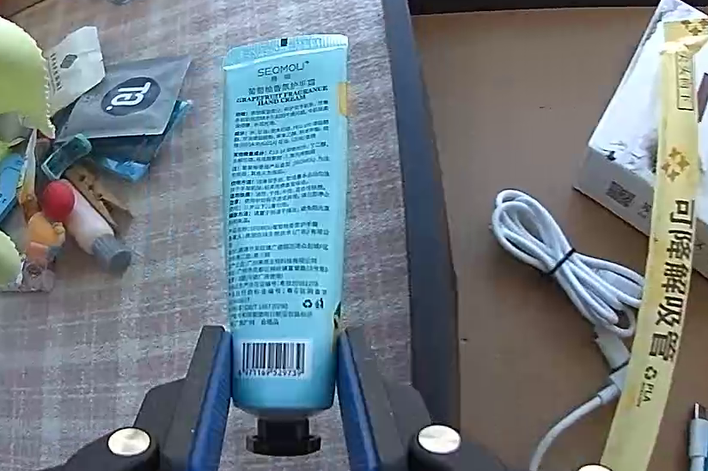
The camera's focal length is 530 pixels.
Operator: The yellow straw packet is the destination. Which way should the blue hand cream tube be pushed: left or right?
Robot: right
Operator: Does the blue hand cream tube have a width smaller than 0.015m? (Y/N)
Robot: N
